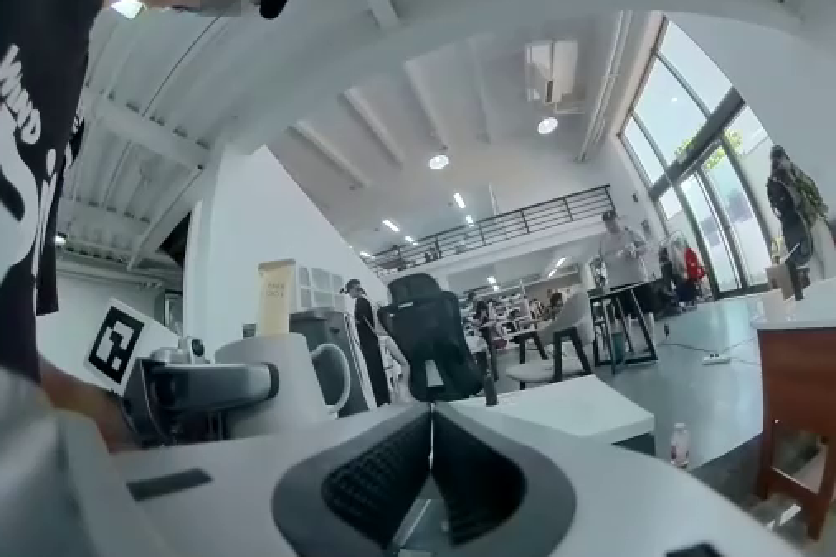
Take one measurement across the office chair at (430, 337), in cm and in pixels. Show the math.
Actual span ≈ 37.4 cm
Endpoints: (400, 347), (461, 328)
Apparent span = √((461 - 400)² + (347 - 328)²) = 64 px
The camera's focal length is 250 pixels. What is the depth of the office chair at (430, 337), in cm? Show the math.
Depth = focal length · actual span / apparent span = 250 · 37.4 / 64 = 146.1 cm
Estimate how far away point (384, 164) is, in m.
6.397
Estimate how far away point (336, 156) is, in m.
5.656
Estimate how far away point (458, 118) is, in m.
5.374
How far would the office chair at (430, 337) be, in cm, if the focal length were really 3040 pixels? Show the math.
Depth = focal length · actual span / apparent span = 3040 · 37.4 / 64 = 1776.5 cm
